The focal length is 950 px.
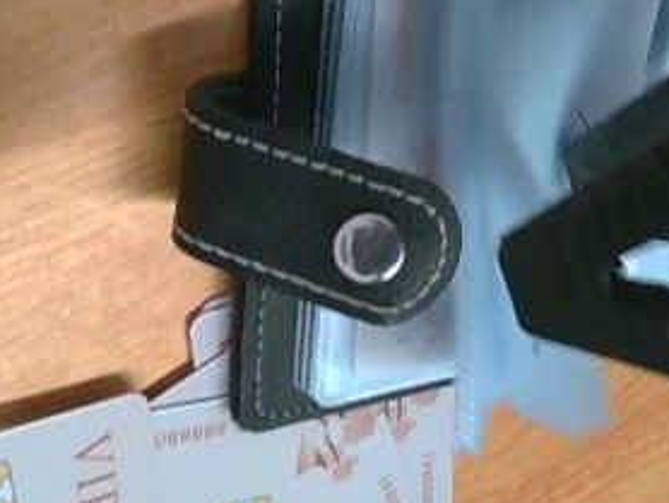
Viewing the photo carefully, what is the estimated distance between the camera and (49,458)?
0.486 feet

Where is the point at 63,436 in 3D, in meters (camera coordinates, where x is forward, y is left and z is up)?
(0.148, 0.043, -0.029)

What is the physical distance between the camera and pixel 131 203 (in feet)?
0.47

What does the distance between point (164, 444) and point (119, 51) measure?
0.07 meters

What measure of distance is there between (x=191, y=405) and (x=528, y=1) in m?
0.09

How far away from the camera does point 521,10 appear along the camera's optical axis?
0.15 metres

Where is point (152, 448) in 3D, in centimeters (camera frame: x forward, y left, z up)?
(15.8, 3.0, -3.3)

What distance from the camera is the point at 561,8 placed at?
158 millimetres

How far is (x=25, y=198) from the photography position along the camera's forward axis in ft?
0.44

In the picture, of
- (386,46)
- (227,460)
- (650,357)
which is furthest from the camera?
(227,460)

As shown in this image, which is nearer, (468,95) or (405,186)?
(405,186)

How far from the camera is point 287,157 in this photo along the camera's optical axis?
0.413ft

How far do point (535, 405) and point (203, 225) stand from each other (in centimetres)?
9.9

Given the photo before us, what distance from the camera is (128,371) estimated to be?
154mm

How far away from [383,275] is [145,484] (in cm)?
6.2

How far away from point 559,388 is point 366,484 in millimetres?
46

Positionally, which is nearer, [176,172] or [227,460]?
[176,172]

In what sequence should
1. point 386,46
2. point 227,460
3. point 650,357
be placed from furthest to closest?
point 227,460 > point 386,46 > point 650,357

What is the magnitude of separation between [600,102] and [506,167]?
23 mm

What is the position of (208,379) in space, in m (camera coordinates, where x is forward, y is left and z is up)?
(0.160, 0.021, -0.022)

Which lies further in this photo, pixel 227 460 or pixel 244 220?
pixel 227 460

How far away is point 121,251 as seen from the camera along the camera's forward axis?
0.475 ft

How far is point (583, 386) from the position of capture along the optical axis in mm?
205
